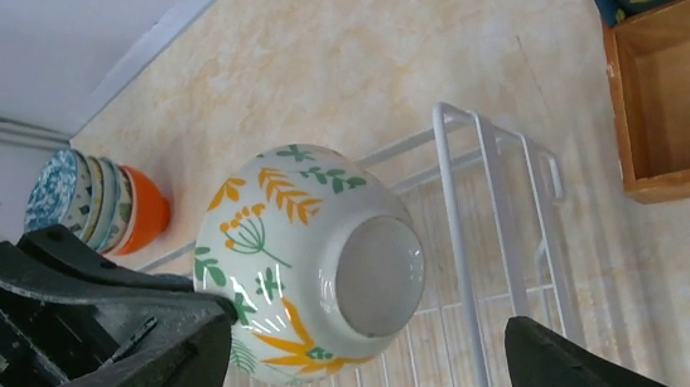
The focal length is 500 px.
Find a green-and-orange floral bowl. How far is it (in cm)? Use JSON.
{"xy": [309, 243], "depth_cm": 19.4}
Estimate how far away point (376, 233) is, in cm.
20.6
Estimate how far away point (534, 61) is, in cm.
33.1
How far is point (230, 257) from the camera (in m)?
0.20
